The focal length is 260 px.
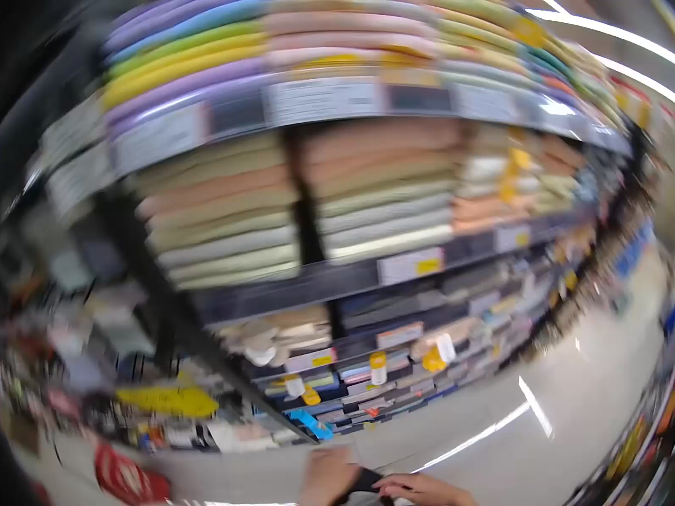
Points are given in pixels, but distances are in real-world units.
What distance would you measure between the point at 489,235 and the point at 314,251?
10.97 inches

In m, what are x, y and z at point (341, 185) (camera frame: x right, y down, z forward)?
(0.004, -0.077, 0.287)

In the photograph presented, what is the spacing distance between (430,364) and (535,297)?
437 millimetres

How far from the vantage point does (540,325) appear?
35.61 inches

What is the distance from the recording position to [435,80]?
0.204 metres

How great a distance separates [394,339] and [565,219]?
53.2 centimetres

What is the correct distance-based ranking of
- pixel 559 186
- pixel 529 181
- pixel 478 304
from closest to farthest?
1. pixel 529 181
2. pixel 559 186
3. pixel 478 304

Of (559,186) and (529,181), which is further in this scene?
(559,186)

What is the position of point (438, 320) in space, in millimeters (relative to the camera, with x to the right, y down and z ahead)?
(209, 140, 501)

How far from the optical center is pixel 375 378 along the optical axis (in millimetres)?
617

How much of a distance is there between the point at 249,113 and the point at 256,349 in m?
0.367

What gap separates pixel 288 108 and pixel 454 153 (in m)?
0.214

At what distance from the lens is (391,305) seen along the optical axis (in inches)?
16.76

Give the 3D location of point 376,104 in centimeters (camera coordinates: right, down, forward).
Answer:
(3.2, -13.1, 19.9)

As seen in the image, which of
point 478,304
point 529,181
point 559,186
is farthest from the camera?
point 478,304

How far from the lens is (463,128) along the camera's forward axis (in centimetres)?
27.1

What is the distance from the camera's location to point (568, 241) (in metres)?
0.532

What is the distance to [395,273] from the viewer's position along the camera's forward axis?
0.351 meters

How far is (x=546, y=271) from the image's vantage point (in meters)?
0.583

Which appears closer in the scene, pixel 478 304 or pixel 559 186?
pixel 559 186

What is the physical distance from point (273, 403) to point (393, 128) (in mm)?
648

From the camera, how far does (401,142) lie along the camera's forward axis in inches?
10.65
